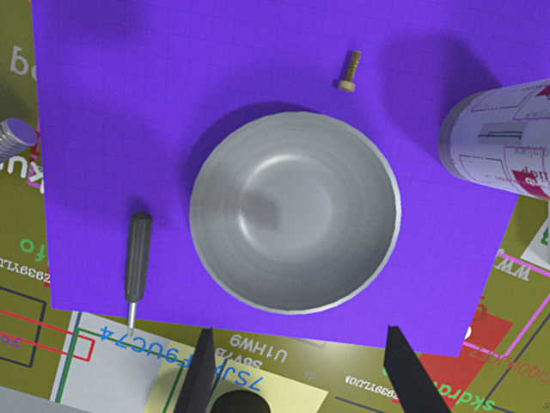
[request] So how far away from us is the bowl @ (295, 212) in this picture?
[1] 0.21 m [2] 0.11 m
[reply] 1
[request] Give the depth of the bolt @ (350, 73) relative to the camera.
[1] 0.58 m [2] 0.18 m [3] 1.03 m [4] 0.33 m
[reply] 2
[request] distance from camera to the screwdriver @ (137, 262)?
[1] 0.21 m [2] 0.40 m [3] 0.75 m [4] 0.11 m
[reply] 1
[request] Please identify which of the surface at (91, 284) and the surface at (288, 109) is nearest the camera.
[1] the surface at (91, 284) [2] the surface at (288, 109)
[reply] 2
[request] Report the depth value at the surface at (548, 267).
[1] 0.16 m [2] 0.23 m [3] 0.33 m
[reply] 2
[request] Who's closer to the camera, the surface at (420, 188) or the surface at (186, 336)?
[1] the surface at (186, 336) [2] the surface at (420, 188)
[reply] 2
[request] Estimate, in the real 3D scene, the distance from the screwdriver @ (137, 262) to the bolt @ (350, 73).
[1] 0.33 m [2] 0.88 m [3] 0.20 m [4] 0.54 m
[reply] 3
